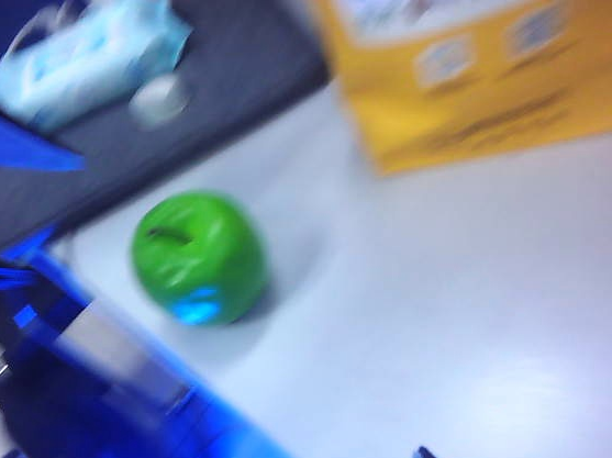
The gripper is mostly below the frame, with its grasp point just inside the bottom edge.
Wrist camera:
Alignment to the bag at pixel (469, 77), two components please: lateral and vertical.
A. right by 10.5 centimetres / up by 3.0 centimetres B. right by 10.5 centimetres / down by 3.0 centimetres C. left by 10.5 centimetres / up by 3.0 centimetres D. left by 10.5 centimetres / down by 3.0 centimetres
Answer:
A. right by 10.5 centimetres / up by 3.0 centimetres
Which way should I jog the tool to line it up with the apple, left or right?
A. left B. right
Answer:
A. left
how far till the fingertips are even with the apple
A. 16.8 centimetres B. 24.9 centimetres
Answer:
A. 16.8 centimetres
